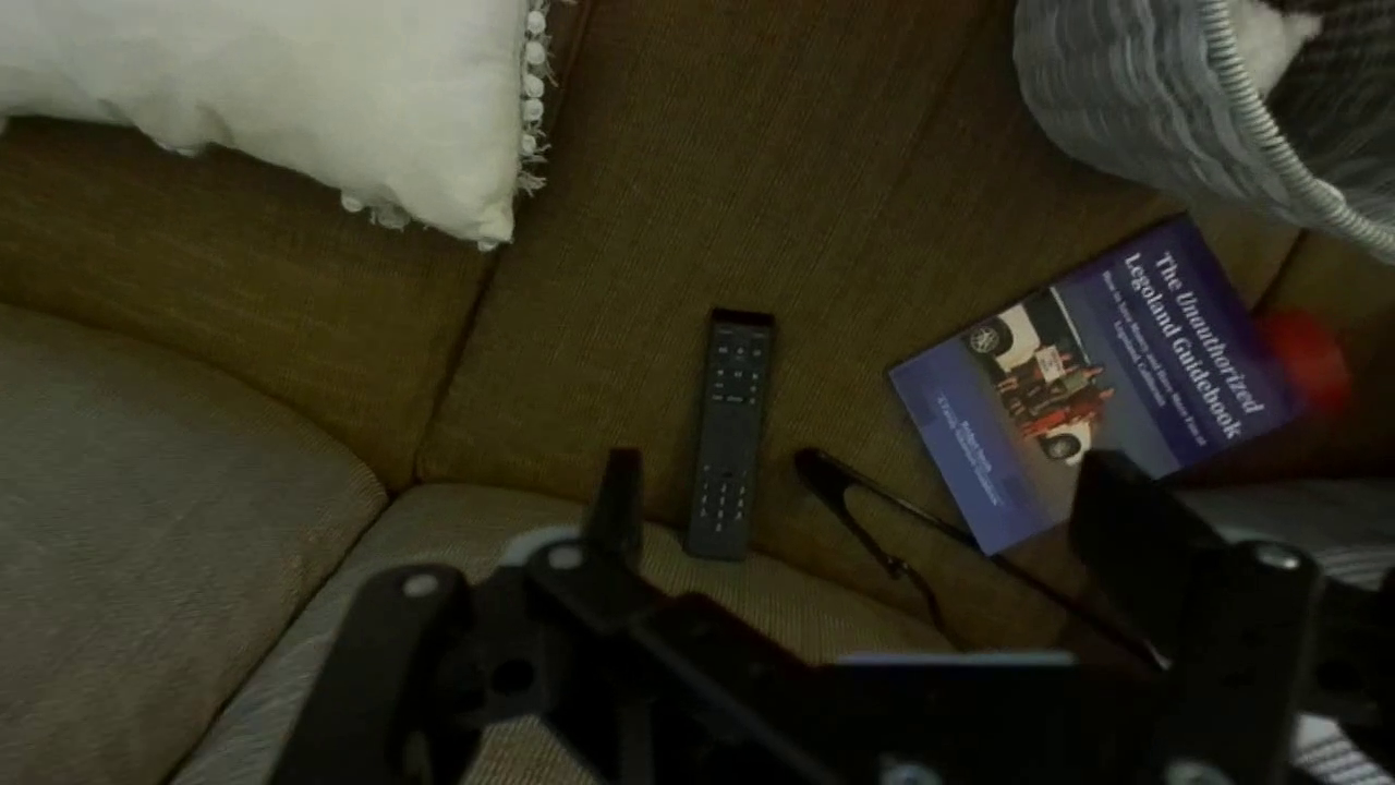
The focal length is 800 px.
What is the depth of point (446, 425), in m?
0.617
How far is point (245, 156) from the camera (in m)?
0.560
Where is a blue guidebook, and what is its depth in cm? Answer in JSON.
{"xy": [1120, 363], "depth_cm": 55.7}
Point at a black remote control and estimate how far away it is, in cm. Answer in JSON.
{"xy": [743, 330], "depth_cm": 57.4}
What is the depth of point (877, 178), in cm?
55.9
